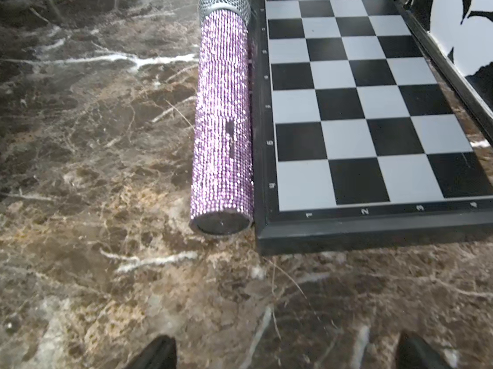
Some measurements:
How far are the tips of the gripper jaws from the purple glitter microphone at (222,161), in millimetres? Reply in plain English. The Euclidean distance from the gripper fingertips to the purple glitter microphone is 107 millimeters.
